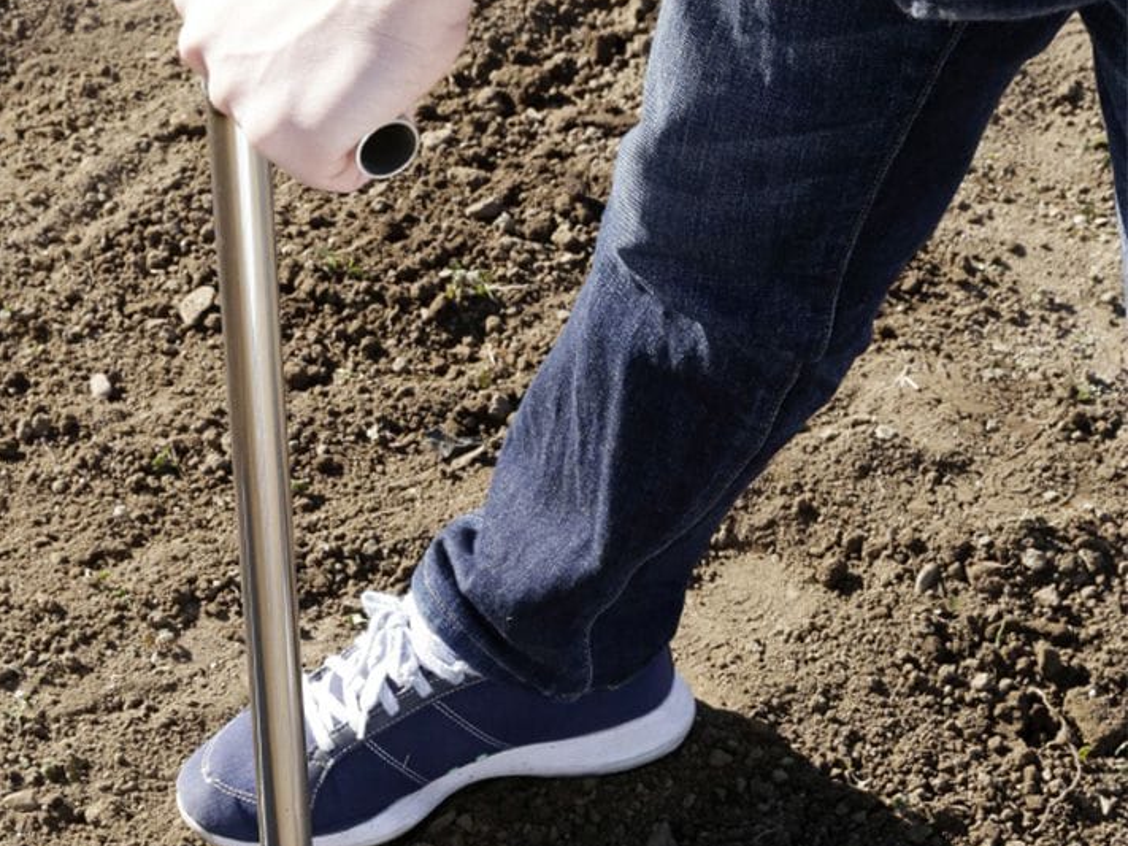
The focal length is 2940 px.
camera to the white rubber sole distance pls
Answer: 1.6 m
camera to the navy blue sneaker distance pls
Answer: 1.6 m
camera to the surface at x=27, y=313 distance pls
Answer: 2.0 m
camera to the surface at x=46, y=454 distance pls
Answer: 1.9 m
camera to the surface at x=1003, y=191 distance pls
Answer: 2.0 m
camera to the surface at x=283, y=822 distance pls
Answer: 1.2 m
